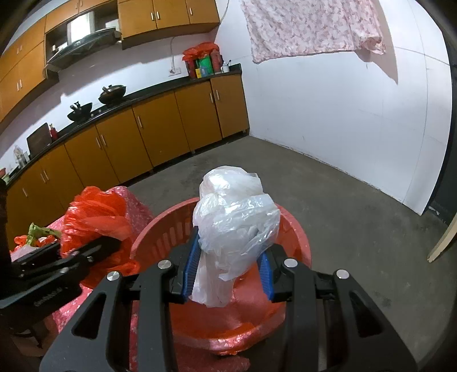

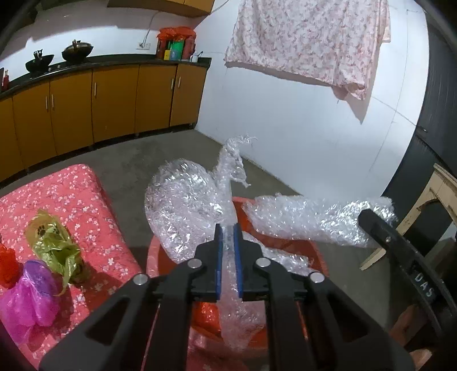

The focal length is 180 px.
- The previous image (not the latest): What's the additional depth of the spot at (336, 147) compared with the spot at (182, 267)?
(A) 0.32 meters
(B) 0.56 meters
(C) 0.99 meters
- C
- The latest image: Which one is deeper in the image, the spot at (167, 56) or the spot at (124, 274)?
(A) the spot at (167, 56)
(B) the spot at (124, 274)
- A
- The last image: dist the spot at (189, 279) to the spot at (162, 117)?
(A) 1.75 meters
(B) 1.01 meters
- A
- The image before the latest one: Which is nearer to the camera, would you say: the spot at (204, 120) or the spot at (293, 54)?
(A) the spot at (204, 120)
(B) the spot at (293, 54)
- B
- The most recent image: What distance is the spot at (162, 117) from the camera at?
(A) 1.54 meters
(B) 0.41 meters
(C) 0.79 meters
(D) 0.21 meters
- A
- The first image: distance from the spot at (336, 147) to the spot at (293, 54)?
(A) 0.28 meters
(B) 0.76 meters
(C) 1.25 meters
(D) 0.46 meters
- B
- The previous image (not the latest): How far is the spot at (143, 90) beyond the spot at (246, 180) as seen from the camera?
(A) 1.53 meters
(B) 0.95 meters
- A
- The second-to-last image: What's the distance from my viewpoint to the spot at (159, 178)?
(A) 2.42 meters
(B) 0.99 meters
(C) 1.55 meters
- C
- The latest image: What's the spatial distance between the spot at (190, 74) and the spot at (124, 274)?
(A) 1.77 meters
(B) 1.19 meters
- A
